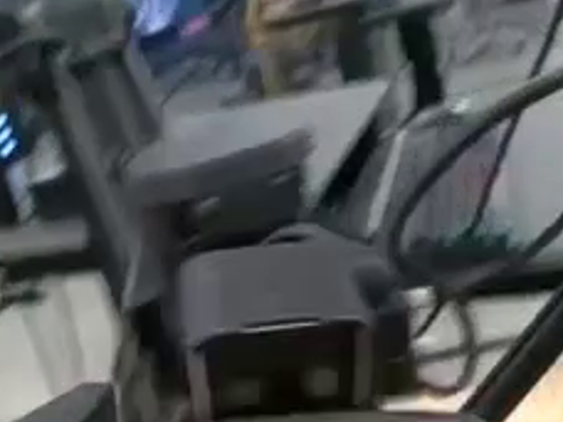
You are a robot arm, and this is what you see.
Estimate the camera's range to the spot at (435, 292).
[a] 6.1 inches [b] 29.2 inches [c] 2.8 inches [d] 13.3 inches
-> [b] 29.2 inches
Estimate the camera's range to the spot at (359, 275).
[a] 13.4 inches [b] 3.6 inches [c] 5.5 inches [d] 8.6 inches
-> [d] 8.6 inches
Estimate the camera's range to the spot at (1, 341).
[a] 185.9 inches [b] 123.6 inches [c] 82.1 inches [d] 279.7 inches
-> [b] 123.6 inches
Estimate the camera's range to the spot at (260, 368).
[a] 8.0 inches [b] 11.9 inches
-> [a] 8.0 inches
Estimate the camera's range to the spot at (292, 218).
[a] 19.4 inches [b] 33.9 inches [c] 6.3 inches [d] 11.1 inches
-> [d] 11.1 inches
